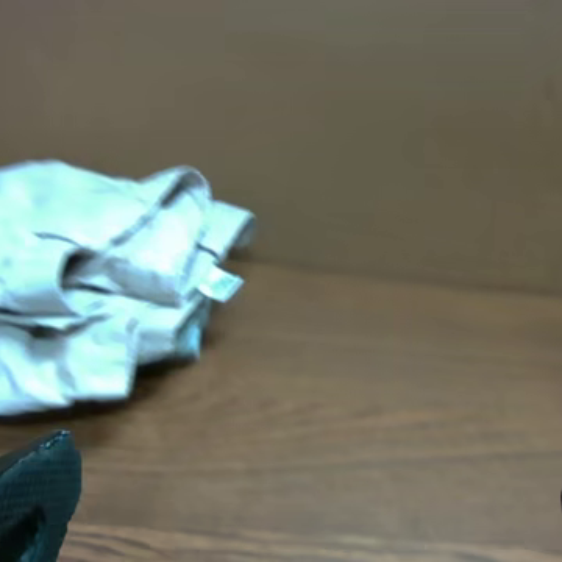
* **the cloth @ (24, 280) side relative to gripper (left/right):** Left
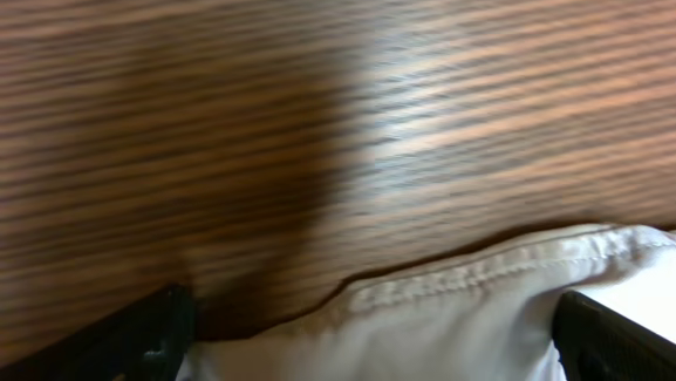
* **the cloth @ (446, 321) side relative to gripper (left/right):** Right
